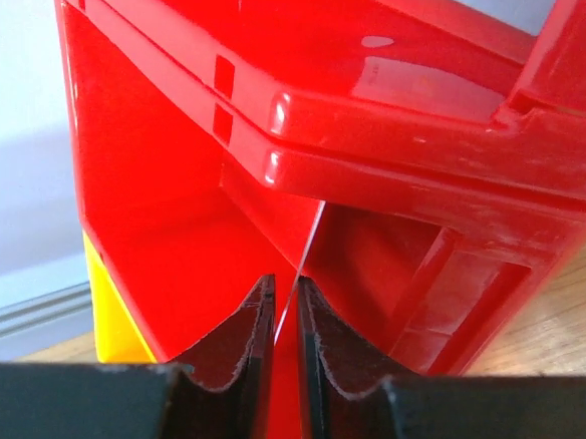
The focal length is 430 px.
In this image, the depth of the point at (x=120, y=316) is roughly 25.9 centimetres.
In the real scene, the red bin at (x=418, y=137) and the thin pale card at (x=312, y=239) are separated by 11.7 centimetres, point to point.
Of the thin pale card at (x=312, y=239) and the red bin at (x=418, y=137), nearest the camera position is the red bin.
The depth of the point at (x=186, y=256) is 20.7 centimetres.
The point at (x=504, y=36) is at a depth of 10.8 centimetres.
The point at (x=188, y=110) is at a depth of 9.7 centimetres.
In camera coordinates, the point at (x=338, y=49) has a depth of 9.2 centimetres.
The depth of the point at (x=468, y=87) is 8.5 centimetres.
